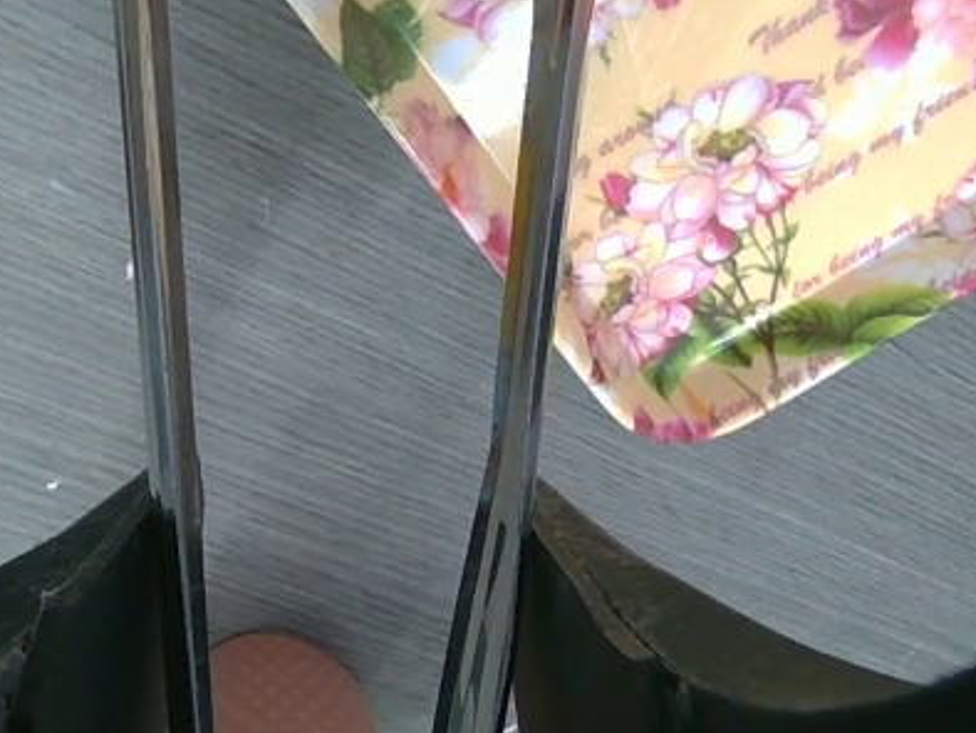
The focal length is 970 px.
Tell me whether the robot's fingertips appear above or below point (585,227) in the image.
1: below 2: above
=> 1: below
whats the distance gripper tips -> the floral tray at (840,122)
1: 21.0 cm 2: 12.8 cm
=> 2: 12.8 cm
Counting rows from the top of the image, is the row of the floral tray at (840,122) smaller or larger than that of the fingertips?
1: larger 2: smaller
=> 2: smaller
